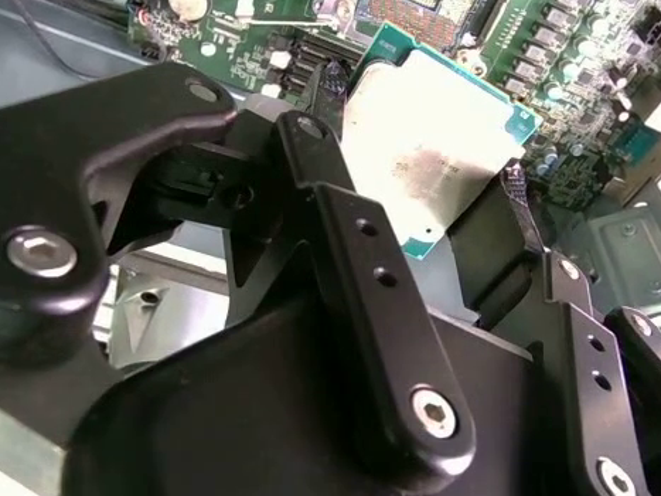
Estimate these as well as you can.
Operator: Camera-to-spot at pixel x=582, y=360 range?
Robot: approx. 4 in
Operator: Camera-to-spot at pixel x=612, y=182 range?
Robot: approx. 13 in
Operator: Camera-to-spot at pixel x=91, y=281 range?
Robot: approx. 3 in
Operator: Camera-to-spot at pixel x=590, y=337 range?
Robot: approx. 4 in
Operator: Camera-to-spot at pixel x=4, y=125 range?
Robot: approx. 3 in
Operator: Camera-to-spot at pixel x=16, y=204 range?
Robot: approx. 3 in
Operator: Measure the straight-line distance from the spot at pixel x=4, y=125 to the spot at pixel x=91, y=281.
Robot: approx. 1 in
